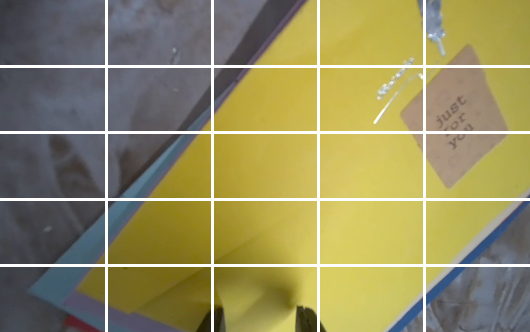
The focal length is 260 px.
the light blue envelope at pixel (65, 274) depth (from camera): 0.08 m
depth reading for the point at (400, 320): 0.13 m
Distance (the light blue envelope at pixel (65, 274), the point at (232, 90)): 0.07 m
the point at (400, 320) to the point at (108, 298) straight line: 0.13 m
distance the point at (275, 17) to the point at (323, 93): 0.02 m
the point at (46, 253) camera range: 0.07 m
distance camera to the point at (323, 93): 0.08 m
